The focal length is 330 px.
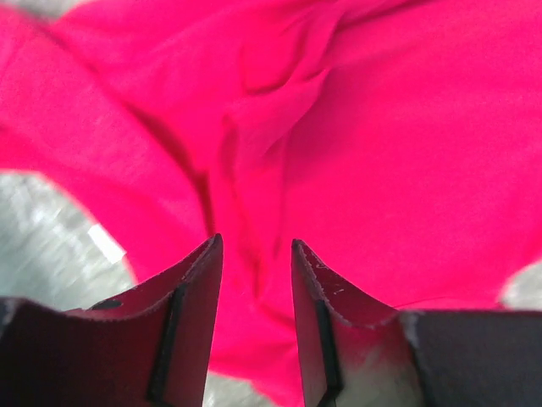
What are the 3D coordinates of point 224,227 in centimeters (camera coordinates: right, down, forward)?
(-2.8, 1.4, 20.6)

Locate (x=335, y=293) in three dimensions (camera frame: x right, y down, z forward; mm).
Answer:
(17, 23, 85)

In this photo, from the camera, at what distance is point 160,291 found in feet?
0.28

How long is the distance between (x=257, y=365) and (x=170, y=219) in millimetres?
139

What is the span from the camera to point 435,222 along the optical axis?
0.739 ft

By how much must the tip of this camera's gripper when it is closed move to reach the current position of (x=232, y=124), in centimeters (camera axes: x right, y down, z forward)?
(-1.5, -6.3, 3.5)

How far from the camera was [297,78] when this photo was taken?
0.589 feet

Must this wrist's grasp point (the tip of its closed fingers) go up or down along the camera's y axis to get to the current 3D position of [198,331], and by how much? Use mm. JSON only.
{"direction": "down", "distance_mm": 21}

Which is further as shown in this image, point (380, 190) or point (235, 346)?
point (235, 346)

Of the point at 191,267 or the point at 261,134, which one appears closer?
the point at 191,267

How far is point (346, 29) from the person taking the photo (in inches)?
6.79

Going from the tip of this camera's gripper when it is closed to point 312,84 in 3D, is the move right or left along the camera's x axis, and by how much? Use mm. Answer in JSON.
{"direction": "right", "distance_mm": 30}

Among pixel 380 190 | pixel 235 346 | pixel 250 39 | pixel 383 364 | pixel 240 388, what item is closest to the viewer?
pixel 383 364

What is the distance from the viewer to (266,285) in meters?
0.24

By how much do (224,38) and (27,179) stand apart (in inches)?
5.68

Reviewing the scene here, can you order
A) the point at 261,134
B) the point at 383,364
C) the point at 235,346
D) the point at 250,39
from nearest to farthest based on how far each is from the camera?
the point at 383,364 < the point at 250,39 < the point at 261,134 < the point at 235,346

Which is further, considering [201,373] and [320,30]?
[320,30]

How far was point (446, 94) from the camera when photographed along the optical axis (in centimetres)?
19.0

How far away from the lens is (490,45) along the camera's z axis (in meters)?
0.18

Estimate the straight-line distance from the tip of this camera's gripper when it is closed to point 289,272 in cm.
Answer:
9.4

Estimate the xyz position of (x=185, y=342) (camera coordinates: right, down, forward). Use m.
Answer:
(-0.022, 0.036, 0.087)

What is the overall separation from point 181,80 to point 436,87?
0.467 feet

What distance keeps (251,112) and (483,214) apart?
0.562 ft

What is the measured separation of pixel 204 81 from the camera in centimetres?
17.4

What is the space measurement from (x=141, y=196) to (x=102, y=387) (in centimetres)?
15.3

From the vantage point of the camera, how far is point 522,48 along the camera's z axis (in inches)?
7.15

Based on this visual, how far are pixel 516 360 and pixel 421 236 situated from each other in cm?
21.5
